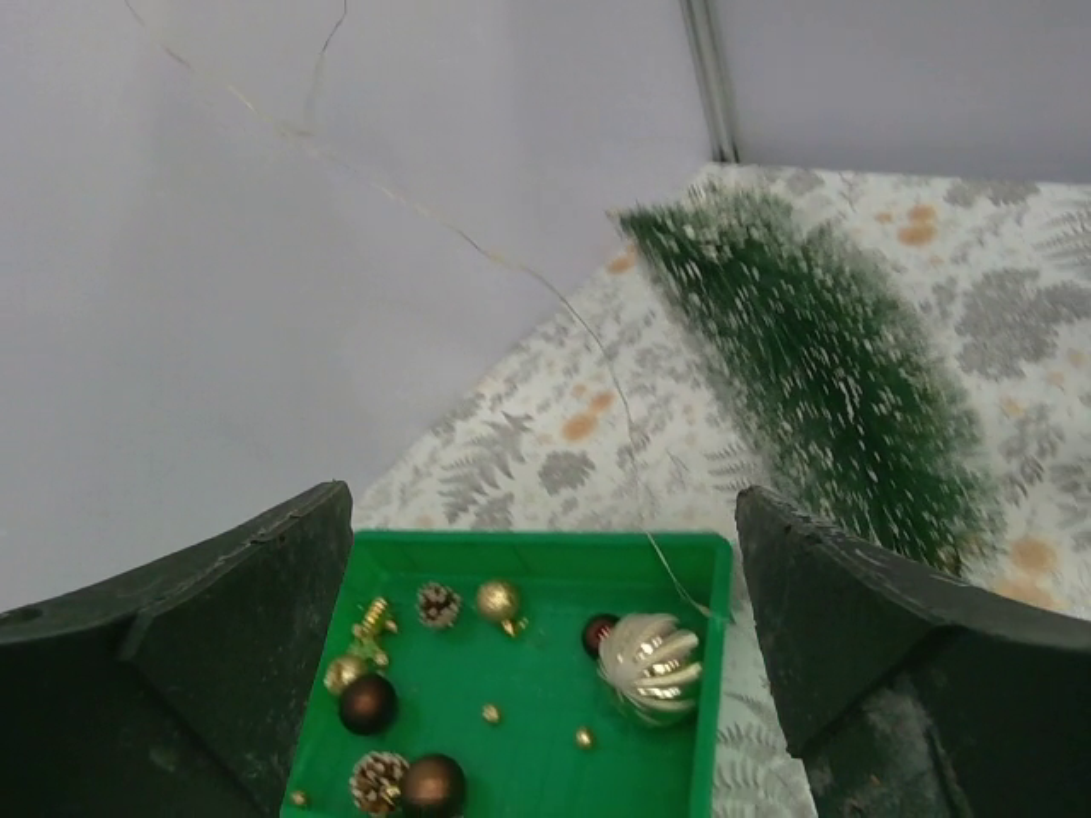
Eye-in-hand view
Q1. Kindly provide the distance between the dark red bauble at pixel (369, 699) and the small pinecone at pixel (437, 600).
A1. Approximately 9.6cm.

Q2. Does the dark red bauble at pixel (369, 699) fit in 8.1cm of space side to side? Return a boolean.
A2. True

